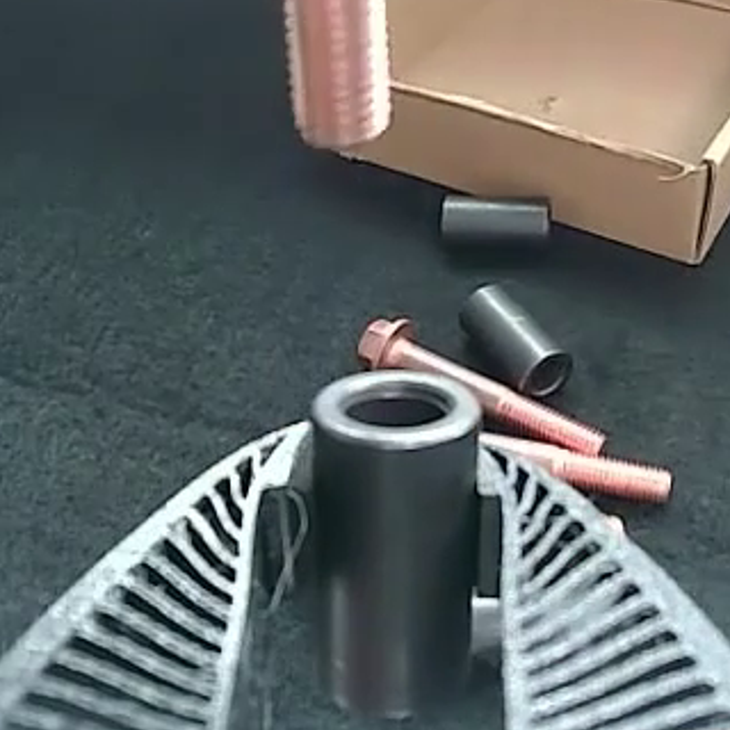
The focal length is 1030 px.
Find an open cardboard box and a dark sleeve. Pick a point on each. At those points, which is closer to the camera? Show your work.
Open cardboard box: pixel (557, 169), depth ≈ 33.9 cm
Dark sleeve: pixel (393, 544), depth ≈ 12.0 cm
Compare the depths: 12.0 < 33.9
Answer: dark sleeve
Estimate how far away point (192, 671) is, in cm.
9.2
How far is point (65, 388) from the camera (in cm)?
32.3
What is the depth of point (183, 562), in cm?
10.6
